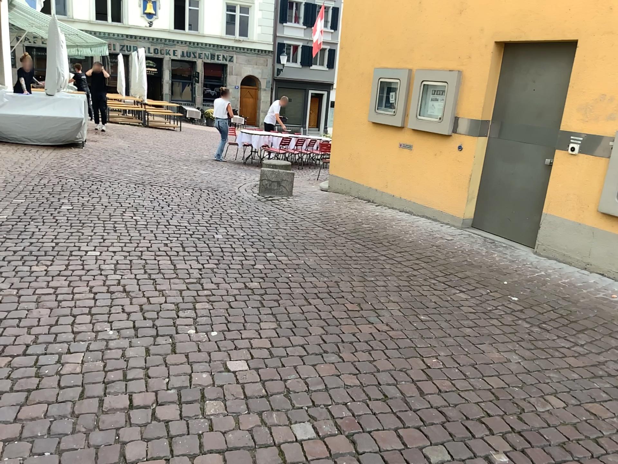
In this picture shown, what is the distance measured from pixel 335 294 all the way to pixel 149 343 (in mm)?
1452

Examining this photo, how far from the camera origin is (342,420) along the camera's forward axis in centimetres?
221

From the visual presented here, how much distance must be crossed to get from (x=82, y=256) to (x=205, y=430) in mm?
2400

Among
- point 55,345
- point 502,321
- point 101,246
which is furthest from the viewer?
point 101,246

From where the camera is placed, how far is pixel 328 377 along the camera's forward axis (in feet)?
8.38

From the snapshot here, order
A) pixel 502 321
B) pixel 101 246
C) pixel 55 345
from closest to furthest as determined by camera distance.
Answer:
pixel 55 345
pixel 502 321
pixel 101 246

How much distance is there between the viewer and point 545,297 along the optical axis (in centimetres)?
405

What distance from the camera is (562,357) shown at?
304 centimetres

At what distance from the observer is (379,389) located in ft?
8.18

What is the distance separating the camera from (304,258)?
452 cm

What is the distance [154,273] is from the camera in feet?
12.3

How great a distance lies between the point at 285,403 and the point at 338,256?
8.20 feet

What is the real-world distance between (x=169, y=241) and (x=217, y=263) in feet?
2.22

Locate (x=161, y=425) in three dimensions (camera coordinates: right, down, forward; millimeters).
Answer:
(-571, 775, 2066)

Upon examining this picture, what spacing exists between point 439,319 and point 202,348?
1.61 m

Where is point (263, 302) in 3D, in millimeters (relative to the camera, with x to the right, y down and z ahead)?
(-272, 465, 3430)

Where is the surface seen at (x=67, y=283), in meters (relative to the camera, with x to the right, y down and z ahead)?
(-1.58, 0.34, 3.44)

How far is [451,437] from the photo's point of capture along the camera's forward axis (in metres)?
2.18

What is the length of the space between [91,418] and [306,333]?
1.30 meters

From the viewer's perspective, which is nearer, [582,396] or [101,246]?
[582,396]

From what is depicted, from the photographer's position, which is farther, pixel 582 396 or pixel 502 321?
pixel 502 321

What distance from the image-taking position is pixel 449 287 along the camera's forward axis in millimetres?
4086
